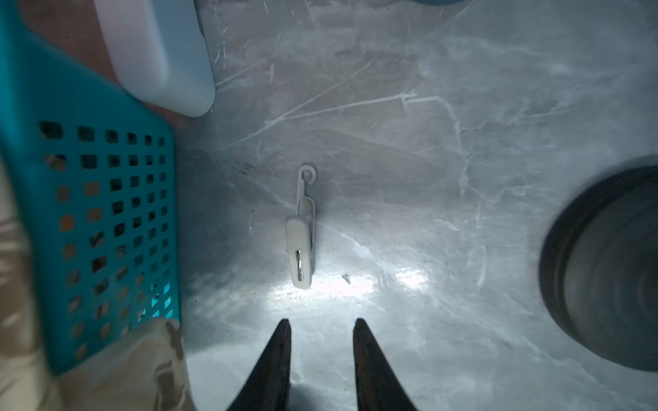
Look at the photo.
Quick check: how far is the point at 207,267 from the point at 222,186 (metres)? 0.063
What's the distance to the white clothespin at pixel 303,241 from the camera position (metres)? 0.138
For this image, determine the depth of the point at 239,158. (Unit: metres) 0.165
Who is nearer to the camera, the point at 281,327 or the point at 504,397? point at 281,327
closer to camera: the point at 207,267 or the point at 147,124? point at 147,124
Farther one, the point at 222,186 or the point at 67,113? point at 222,186
